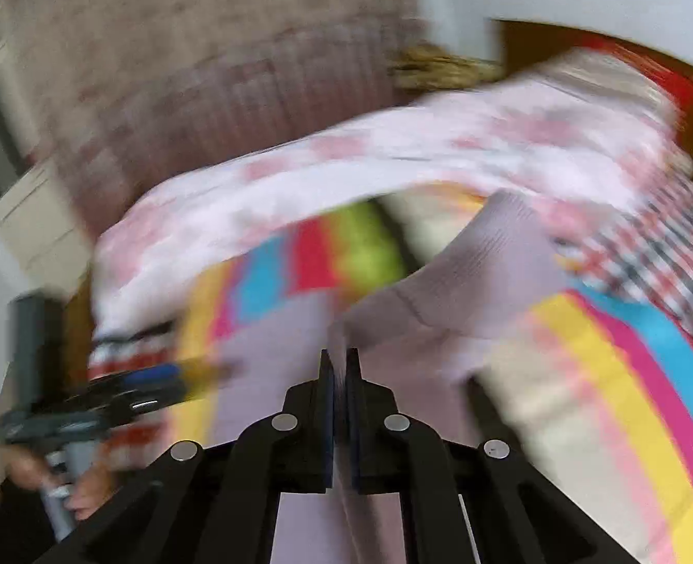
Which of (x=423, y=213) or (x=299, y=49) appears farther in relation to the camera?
(x=299, y=49)

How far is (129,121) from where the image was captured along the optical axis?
1167 millimetres

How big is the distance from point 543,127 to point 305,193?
2.736 feet

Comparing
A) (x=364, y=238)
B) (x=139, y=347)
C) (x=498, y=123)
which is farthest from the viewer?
(x=498, y=123)

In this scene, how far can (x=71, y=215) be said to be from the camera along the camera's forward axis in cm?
135.0

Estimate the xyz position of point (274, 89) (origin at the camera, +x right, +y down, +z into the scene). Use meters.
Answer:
(-0.358, -0.981, 1.395)

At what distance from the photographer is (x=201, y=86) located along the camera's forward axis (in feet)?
4.038

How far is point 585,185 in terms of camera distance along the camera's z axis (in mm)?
576

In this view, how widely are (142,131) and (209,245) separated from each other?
1.207 metres

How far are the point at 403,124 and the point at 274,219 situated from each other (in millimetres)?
575

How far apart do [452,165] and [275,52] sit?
126.7 centimetres

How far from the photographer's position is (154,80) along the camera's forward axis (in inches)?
43.54

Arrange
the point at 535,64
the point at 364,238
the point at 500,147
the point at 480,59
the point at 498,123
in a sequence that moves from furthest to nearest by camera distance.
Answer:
the point at 480,59 → the point at 535,64 → the point at 498,123 → the point at 500,147 → the point at 364,238

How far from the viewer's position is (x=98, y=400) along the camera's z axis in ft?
0.478

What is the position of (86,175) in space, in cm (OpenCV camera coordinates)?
(-136.6, -56.6, 120.1)

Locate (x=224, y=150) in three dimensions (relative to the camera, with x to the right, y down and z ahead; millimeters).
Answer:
(-627, -680, 1470)

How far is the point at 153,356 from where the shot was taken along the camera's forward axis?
0.533 m

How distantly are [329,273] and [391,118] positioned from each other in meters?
0.800

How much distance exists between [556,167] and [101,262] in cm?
116.4

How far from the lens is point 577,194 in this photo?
1.877 ft

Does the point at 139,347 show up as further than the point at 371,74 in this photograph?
No

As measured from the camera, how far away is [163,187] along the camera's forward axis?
2.512 feet

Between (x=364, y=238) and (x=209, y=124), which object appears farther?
(x=209, y=124)
